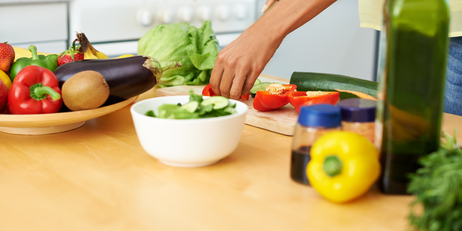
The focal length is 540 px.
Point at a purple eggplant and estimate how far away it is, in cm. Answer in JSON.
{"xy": [121, 73], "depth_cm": 84.1}
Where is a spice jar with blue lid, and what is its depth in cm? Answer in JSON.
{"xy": [310, 134], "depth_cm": 63.0}
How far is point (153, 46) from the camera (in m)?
1.320
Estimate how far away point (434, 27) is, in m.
0.569
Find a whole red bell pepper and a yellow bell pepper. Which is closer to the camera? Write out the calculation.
Whole red bell pepper: at (34, 92), depth ≈ 76.2 cm
Yellow bell pepper: at (342, 166), depth ≈ 58.7 cm
Compare the depths: 58.7 < 76.2
Closer: yellow bell pepper
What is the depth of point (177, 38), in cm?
129.9
